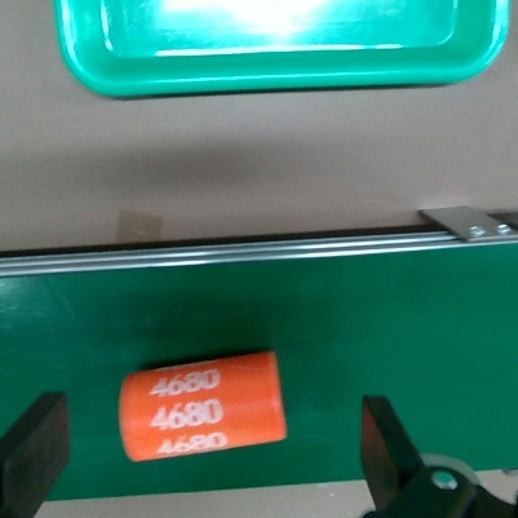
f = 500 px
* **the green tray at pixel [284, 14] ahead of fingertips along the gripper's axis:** 15cm
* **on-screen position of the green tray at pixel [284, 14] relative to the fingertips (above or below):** Above
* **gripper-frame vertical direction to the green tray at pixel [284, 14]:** Up
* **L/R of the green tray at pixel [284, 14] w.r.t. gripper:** Right
